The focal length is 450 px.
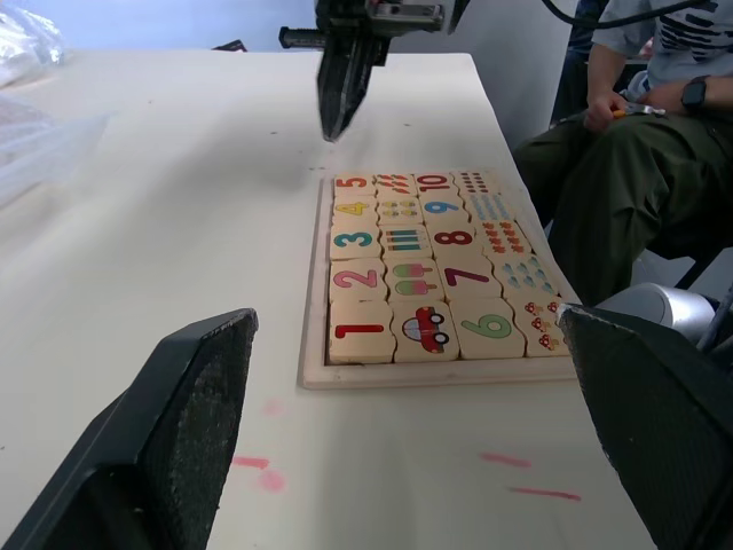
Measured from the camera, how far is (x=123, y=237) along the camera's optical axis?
0.271 metres

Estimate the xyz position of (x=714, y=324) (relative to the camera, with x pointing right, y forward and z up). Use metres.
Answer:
(0.267, 0.341, -0.039)

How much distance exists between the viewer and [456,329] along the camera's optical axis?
199 mm

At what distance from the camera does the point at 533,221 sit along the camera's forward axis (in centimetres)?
28.2

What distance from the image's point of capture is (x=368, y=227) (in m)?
0.270

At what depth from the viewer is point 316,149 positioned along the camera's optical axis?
38.6 centimetres

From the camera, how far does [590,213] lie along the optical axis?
2.973ft

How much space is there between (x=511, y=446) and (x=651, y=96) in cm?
109.7

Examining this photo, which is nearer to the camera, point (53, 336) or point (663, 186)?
point (53, 336)

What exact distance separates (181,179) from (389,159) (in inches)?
6.42

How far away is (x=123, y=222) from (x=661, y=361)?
30.0 centimetres

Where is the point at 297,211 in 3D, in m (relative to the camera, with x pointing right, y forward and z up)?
(-0.046, 0.299, 0.042)

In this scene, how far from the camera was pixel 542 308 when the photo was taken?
0.209 metres

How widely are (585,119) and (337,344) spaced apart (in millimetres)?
1045

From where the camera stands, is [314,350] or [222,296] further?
[222,296]

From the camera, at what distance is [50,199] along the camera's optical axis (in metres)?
0.308

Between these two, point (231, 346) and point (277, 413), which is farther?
point (277, 413)

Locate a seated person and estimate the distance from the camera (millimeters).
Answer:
(641,150), 861 millimeters

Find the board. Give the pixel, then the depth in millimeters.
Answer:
(312,345), 196 millimeters
